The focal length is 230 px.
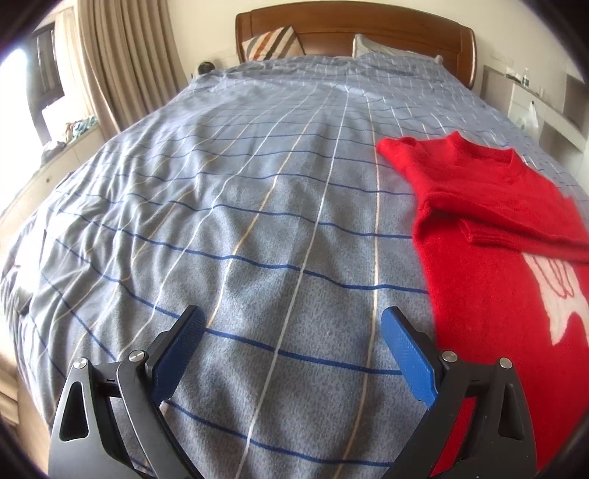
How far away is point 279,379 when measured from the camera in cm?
9.9

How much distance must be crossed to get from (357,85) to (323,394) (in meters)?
0.833

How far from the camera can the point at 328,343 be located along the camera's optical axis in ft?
0.356

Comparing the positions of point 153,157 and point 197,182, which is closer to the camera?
point 197,182

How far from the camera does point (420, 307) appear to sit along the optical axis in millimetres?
115

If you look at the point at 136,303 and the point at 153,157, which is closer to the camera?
the point at 136,303

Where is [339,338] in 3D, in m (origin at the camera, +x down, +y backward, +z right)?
(0.048, -0.110, 0.025)

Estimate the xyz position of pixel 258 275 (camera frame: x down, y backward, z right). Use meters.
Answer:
(0.019, -0.139, -0.020)

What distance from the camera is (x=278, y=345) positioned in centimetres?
11.0

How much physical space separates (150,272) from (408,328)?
0.178 m

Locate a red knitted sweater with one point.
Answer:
[490,258]

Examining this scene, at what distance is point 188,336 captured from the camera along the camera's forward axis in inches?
3.54

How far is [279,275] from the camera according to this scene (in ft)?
0.448

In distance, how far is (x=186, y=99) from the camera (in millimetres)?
638

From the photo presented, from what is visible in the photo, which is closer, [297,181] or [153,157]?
[297,181]

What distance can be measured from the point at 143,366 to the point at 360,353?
100 millimetres

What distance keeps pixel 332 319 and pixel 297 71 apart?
1087 mm

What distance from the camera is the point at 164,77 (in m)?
1.412
